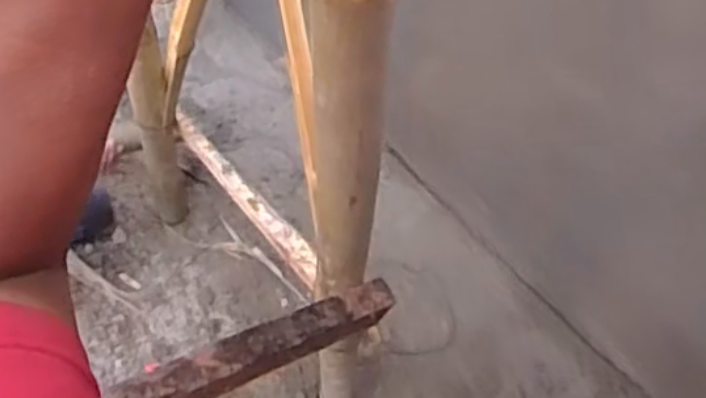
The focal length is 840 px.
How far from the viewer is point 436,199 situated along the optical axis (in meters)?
1.651

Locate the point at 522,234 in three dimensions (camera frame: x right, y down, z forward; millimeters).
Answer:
(309, 65, 1629)

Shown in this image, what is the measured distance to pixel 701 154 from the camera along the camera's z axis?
1.338 m

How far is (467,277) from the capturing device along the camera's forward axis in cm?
167.1

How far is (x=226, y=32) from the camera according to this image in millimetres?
1846

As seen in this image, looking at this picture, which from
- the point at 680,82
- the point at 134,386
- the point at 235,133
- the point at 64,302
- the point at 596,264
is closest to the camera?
the point at 64,302

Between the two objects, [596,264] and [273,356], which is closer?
[273,356]

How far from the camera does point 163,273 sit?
167.6 centimetres

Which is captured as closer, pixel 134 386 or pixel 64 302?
pixel 64 302

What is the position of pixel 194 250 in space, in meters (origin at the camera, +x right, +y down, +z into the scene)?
(-0.322, 0.105, 1.677)

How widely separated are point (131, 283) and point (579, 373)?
2.877 ft

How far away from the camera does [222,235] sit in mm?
1701

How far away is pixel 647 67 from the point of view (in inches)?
51.32

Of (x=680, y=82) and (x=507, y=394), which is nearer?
(x=680, y=82)

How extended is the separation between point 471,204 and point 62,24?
1.448 m

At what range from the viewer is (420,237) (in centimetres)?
165.4

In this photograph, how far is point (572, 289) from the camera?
162.5cm

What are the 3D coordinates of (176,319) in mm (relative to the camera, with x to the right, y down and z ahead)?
(-354, 242, 1651)

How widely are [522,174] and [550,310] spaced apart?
0.930 feet

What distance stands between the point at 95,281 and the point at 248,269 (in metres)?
0.308

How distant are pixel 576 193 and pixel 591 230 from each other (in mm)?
74

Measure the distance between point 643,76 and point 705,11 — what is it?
0.162 metres

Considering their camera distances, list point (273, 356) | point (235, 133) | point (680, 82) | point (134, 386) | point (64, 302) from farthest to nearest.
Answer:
point (235, 133), point (680, 82), point (273, 356), point (134, 386), point (64, 302)
